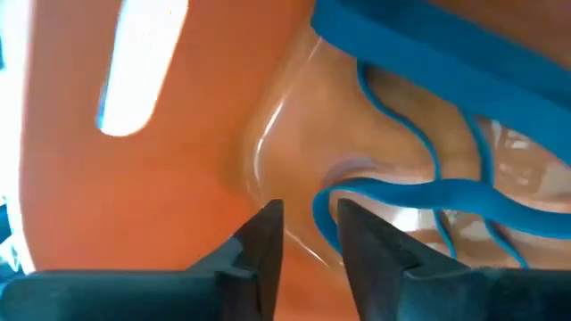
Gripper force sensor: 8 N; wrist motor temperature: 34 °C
Tell me the distance from the camera to the surface at (335, 308). I need it in millimeters. -> 170 millimeters.
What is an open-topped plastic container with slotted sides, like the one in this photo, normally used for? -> holding or storing things
Calculate the distance from the orange basket at (134, 178) to the surface at (169, 87). I need it in millimeters. -> 46 millimeters.
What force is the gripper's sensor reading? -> 8 N
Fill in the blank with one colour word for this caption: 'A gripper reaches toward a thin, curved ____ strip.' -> Blue
Give me the direct distance from the surface at (304, 186) to the surface at (335, 93). I need it in millimeters. -> 58 millimeters.
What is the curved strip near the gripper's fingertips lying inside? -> an orange container
